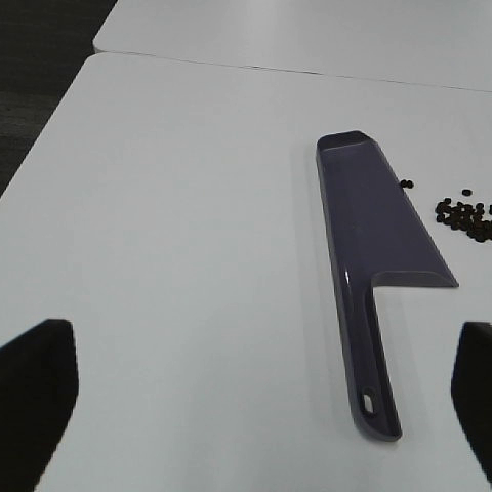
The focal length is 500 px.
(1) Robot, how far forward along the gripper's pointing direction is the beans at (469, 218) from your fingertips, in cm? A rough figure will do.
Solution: 35 centimeters
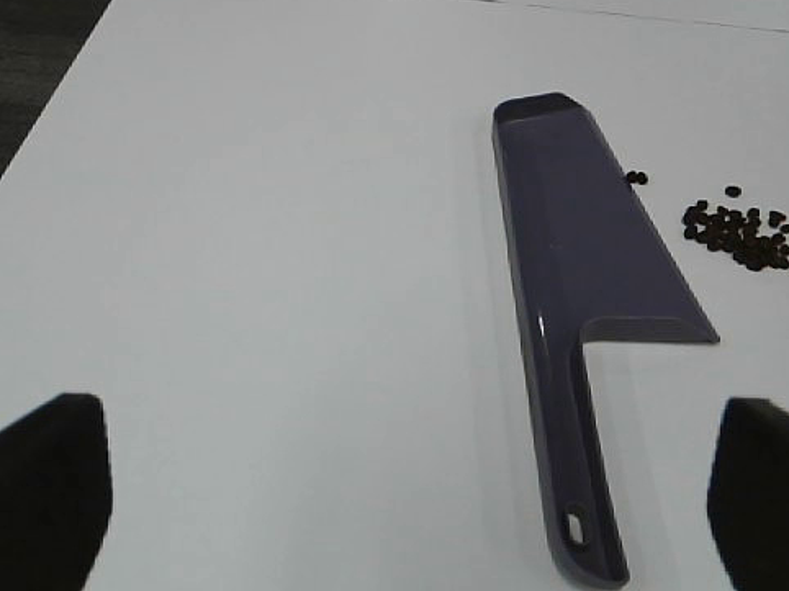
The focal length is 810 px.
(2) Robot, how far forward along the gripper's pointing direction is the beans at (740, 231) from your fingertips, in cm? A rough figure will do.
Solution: 36 centimeters
